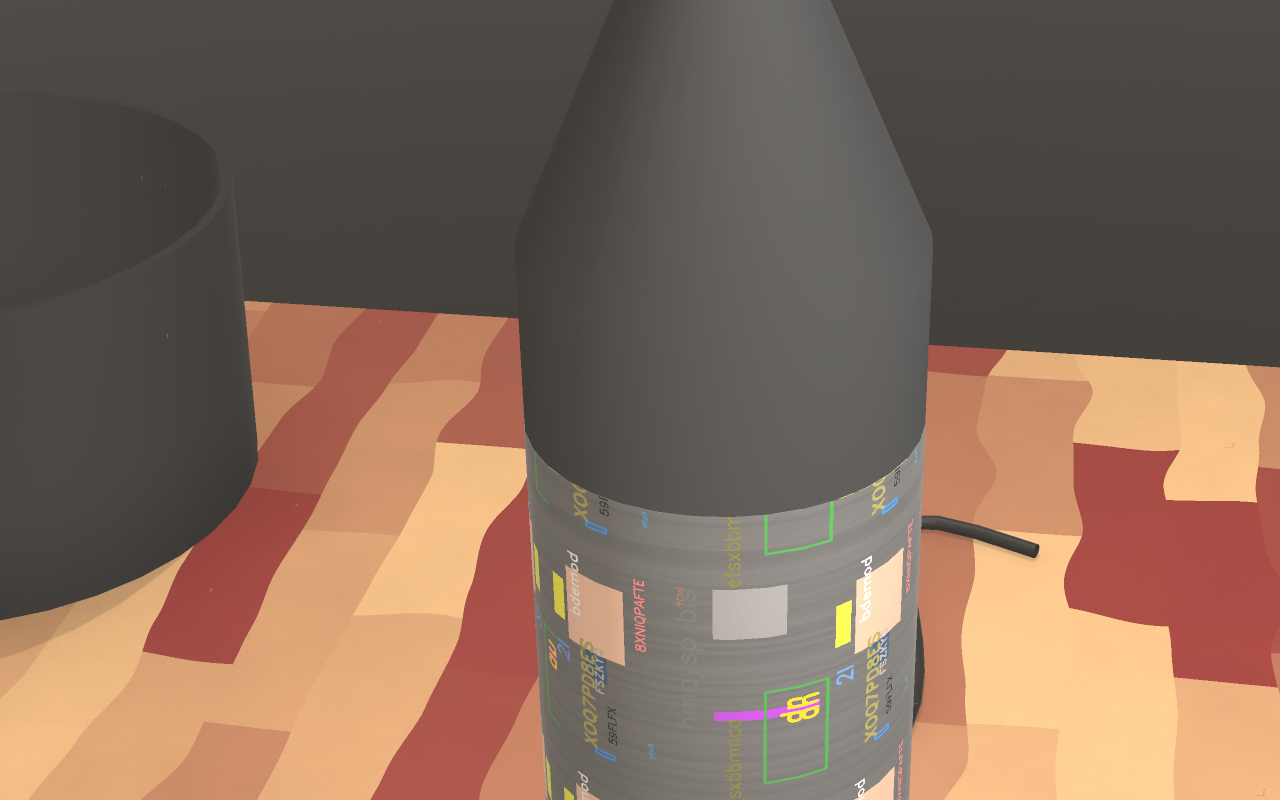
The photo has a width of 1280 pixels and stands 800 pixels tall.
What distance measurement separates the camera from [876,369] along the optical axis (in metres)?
0.39

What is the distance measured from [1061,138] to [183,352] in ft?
7.07

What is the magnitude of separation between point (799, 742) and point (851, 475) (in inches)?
2.21

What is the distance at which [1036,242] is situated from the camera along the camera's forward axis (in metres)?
2.42

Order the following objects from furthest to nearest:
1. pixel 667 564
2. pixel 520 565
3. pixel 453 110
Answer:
pixel 453 110
pixel 520 565
pixel 667 564

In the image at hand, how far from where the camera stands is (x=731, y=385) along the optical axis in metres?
0.38

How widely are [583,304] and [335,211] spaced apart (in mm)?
2194

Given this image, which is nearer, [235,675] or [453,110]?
[235,675]

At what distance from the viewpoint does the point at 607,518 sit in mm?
397

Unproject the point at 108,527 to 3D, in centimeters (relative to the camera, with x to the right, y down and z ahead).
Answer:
(-15.1, 3.6, 63.3)

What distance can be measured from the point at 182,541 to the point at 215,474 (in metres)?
0.02

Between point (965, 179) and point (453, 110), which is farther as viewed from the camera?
point (453, 110)

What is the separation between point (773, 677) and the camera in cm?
40.6

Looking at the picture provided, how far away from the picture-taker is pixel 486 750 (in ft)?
1.88

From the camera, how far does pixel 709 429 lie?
380 millimetres

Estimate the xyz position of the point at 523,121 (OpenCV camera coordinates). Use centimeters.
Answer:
(-14.5, -34.6, 276.0)

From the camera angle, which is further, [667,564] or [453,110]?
[453,110]

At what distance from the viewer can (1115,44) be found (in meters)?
2.94

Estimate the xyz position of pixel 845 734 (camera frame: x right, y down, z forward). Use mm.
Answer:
(39, 63, 420)

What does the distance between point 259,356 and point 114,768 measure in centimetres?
22.4

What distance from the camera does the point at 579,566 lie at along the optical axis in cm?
40.8

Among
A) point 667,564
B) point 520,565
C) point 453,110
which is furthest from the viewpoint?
point 453,110
